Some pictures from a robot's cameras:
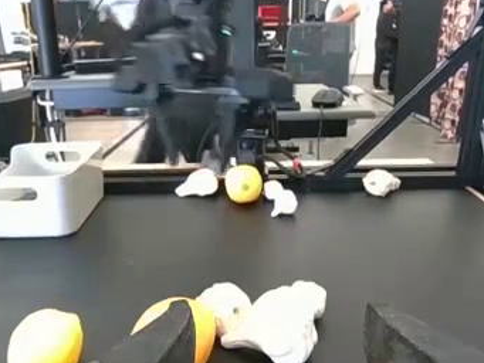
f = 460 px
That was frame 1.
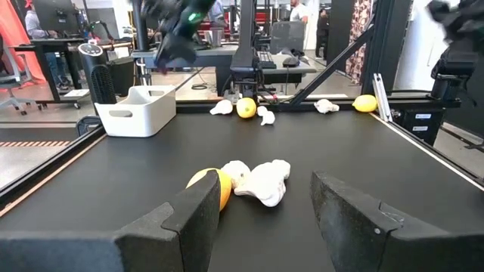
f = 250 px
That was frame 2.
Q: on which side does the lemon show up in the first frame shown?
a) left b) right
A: a)
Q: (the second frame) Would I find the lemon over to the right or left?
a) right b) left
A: a)
